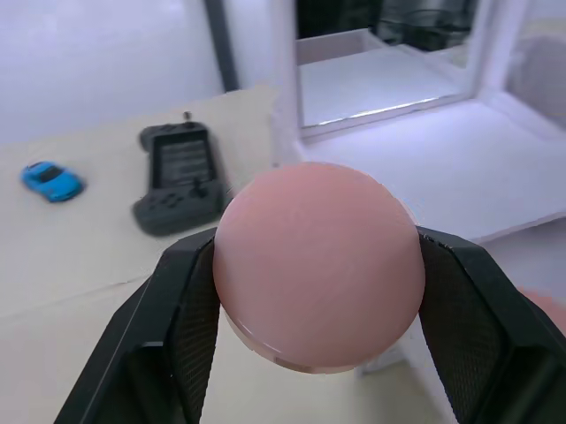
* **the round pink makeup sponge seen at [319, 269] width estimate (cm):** 5.0
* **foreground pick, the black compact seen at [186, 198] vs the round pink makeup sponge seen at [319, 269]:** round pink makeup sponge
